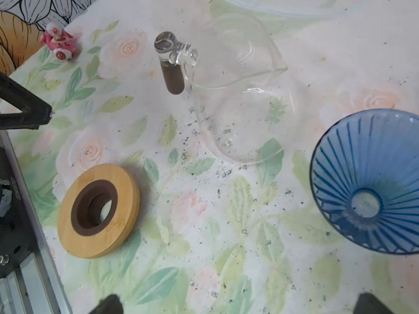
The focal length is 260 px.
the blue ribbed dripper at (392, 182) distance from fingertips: 0.181 m.
